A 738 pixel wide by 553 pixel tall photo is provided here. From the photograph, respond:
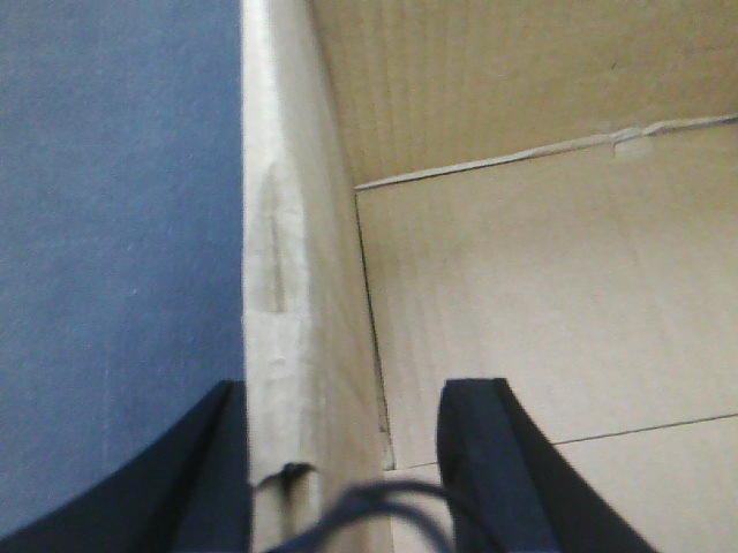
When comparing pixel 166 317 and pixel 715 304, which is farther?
pixel 166 317

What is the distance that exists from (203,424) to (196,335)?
0.960ft

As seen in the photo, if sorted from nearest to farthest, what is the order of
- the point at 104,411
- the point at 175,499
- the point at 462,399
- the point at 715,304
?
the point at 175,499 → the point at 462,399 → the point at 715,304 → the point at 104,411

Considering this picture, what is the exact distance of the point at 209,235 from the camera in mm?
389

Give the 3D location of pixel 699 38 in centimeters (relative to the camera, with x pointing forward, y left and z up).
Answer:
(25.6, -15.4, 9.5)

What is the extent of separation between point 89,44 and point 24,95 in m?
0.063

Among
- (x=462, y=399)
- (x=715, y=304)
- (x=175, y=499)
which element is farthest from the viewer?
(x=715, y=304)

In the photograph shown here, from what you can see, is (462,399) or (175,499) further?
(462,399)

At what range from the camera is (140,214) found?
1.309ft

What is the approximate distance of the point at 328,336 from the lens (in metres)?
0.105

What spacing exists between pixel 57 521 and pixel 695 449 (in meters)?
0.275

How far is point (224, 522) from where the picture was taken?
0.071m

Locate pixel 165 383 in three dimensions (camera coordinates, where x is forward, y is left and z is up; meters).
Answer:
(0.360, 0.118, -0.082)

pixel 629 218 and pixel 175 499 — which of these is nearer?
pixel 175 499

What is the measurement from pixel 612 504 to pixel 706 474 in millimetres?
45

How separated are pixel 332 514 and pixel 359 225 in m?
0.226

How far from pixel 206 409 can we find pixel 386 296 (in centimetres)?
20.5

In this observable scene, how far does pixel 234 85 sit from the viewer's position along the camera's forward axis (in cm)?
42.5

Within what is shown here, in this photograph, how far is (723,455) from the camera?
0.842 ft

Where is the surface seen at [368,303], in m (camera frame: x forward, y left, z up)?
(0.282, -0.007, -0.026)

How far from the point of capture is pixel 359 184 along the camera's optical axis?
31.7 cm

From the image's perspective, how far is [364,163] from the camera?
30.0 cm

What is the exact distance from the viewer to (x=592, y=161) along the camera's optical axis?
315 millimetres
